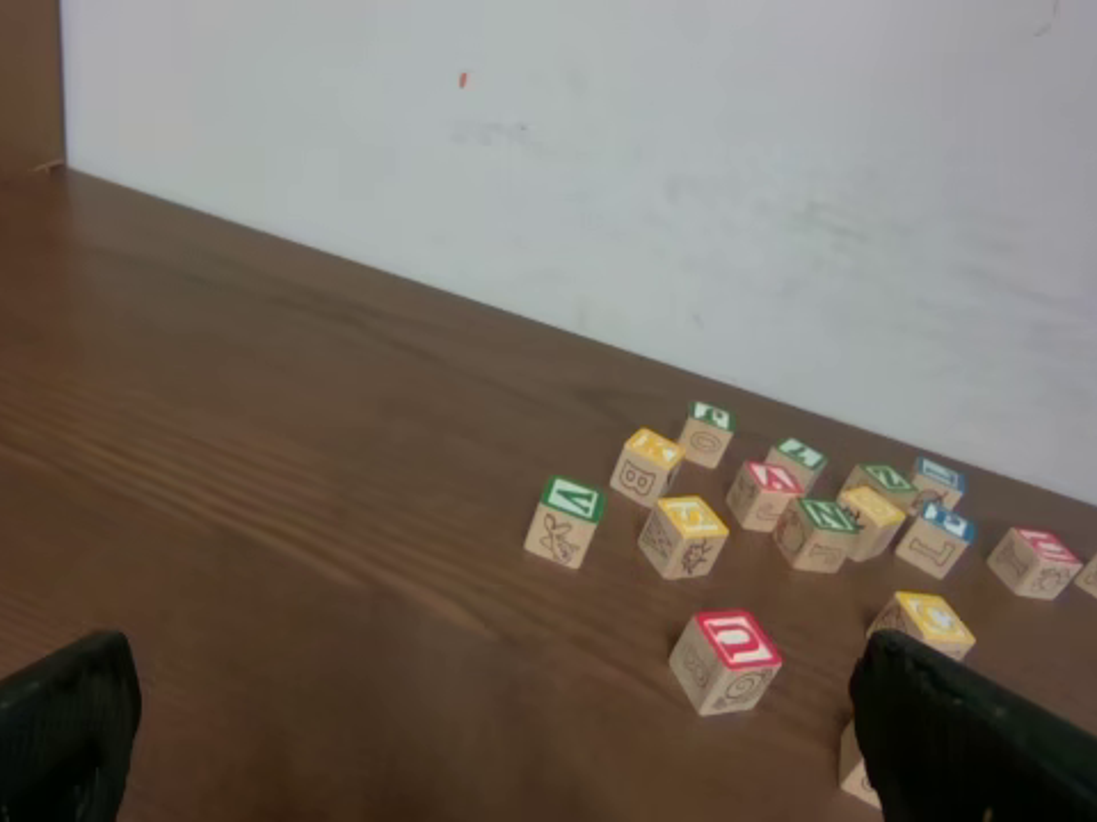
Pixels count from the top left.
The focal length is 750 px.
> Would the cube located at (x=725, y=661) make it through a 9 centimetres-wide passage? Answer yes or no.
yes
> What distance is the cube located at (x=725, y=661) from the camera at (cm)? Tell me briefly.
29.9 centimetres from the camera.
